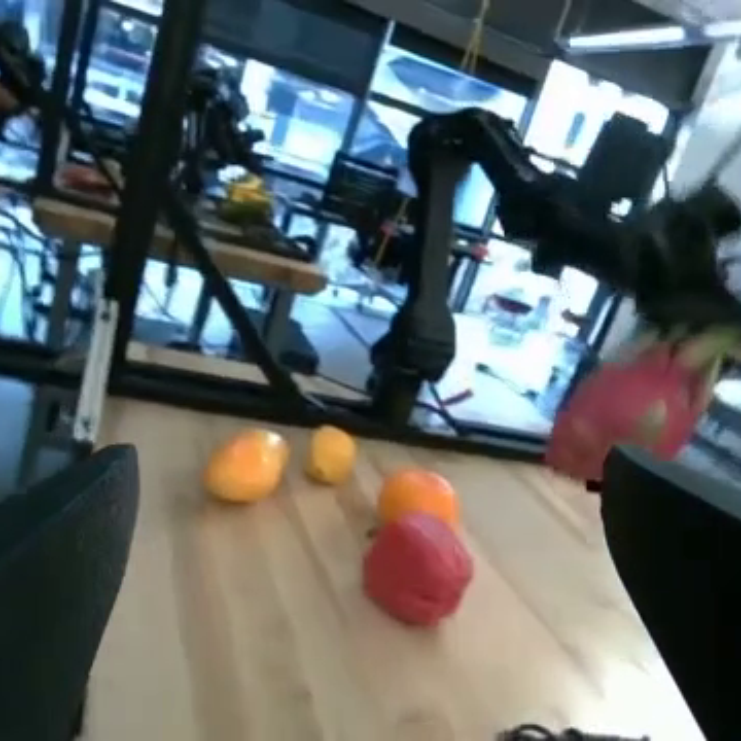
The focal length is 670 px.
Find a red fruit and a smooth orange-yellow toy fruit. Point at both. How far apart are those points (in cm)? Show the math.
Red fruit: at (416, 558), depth ≈ 51.4 cm
Smooth orange-yellow toy fruit: at (248, 464), depth ≈ 60.7 cm
Gap in the image plane ≈ 15.1 cm
Depth gap = 60.7 - 51.4 = 9.3 cm
Distance = √(gap in the image plane² + depth gap²) = √(15.1² + 9.3²) = 17.7 cm
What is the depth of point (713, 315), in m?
0.511
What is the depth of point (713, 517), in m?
0.080
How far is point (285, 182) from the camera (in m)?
4.546
